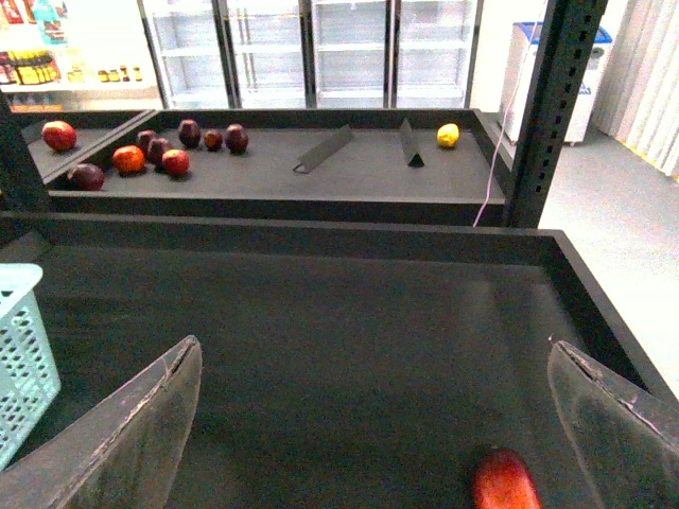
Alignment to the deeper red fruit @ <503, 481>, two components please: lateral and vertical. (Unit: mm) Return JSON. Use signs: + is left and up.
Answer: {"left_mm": -158, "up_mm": -341}
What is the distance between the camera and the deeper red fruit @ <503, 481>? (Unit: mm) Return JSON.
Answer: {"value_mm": 427}
